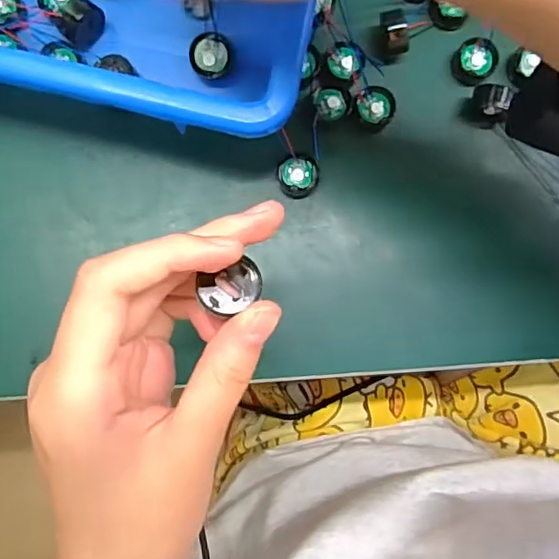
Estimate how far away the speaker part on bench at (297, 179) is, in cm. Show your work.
Opposite edges: (297, 153), (297, 199)
Actual size ≈ 2.3 cm
Apparent size = 199 - 153 = 46 px
Focal length ≈ 580 px
Depth = focal length × actual size / apparent size = 580 × 2.3 / 46 = 29.0 cm
